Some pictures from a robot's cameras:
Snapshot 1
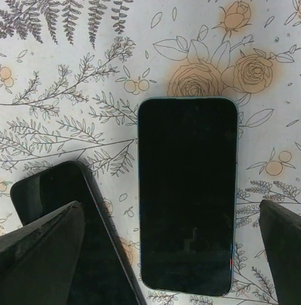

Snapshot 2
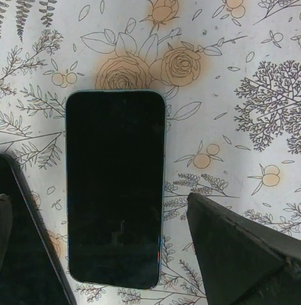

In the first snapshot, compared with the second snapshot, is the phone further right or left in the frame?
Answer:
right
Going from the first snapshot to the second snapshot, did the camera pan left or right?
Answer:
right
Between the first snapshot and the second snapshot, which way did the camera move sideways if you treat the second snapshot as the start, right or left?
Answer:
left
